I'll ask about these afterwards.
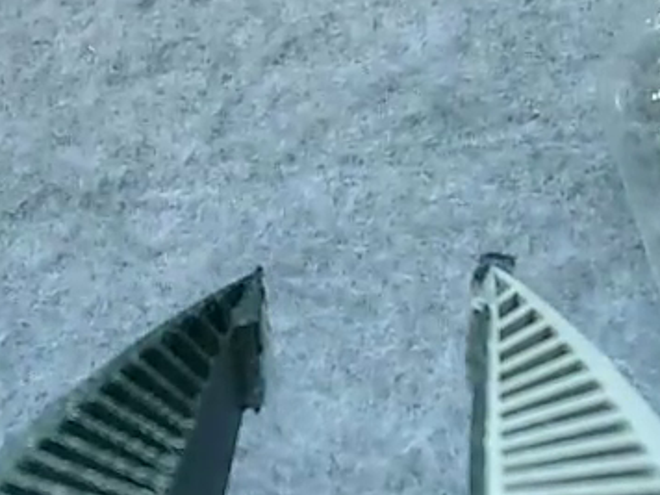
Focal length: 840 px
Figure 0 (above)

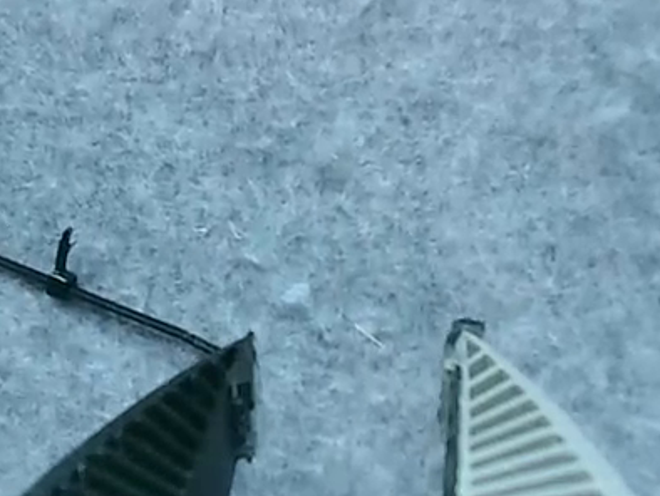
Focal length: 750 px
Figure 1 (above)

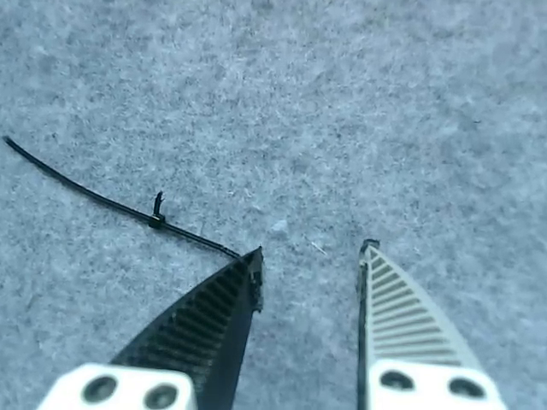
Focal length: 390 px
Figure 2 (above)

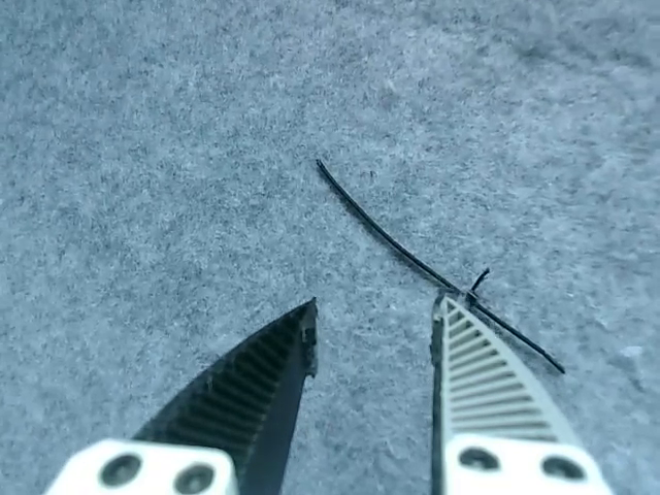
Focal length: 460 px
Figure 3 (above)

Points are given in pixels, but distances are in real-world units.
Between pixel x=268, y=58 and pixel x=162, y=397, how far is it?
Somewhere around 14.6 centimeters.
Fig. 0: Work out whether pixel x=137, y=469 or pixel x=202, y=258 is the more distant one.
Pixel x=202, y=258 is farther.
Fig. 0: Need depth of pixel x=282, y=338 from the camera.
Roughly 18.7 centimeters from the viewpoint.
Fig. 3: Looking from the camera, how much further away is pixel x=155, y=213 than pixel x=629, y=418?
7.0 centimeters farther.
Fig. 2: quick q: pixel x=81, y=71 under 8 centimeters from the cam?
No.
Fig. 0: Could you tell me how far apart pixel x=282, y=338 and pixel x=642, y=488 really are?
That's roughly 10.7 centimeters.
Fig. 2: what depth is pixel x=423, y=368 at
7.6 centimeters, roughly.
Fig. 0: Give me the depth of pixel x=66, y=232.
Approximately 20.2 centimeters.
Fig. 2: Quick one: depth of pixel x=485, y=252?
11.9 centimeters or so.
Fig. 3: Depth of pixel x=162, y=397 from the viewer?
About 18.8 centimeters.
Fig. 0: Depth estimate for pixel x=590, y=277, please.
Pixel x=590, y=277 sits about 18.1 centimeters away.
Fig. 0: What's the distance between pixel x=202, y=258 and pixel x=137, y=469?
Just about 10.2 centimeters.
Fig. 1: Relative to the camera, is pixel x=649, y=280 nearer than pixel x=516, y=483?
No.
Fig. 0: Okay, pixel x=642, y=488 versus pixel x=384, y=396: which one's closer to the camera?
Pixel x=642, y=488 is in front.
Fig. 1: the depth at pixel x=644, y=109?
Close to 12.8 centimeters.
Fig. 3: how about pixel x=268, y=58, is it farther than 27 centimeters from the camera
No.
